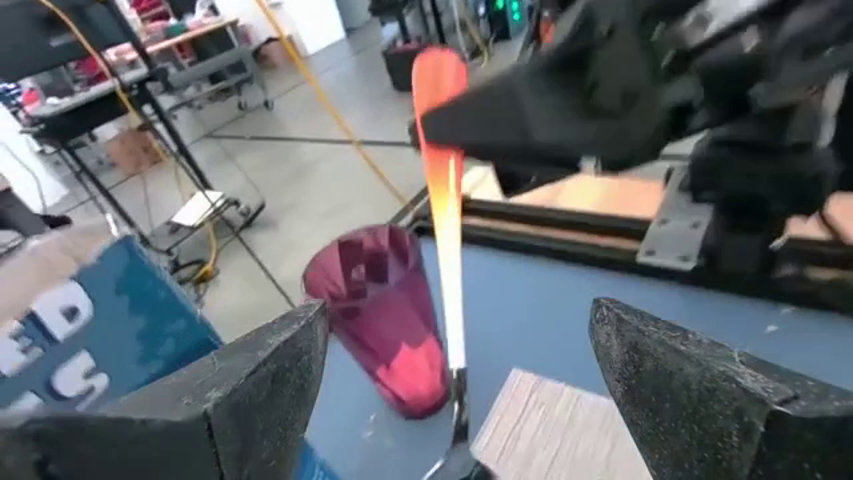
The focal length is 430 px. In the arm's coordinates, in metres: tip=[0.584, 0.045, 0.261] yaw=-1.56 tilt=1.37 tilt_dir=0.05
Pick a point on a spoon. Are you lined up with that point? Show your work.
Spoon: at (440, 186)
Going straight down, the gripper lands: below the picture
Gap right in the picture ≈ -0.003 m
Gap up in the picture ≈ 0.053 m
Picture right, in the arm's axes = (cos(yaw), sin(yaw)) = (cos(-1.56), sin(-1.56)) = (0.011, -1.000)
Picture up, in the arm's axes = (-sin(yaw), cos(yaw)) = (1.000, 0.011)
Move = gap right × picture right + gap up × picture up = -0.003 × (0.011, -1.000) + 0.053 × (1.000, 0.011) = (0.053, 0.004) m
New position = tip + move = (0.584, 0.045) + (0.053, 0.004) = (0.637, 0.049) m
Length of the move = √(0.053² + 0.004²) = 0.053 m
Lined up (within 0.02 m)? 0.053 ≥ 0.02, so no
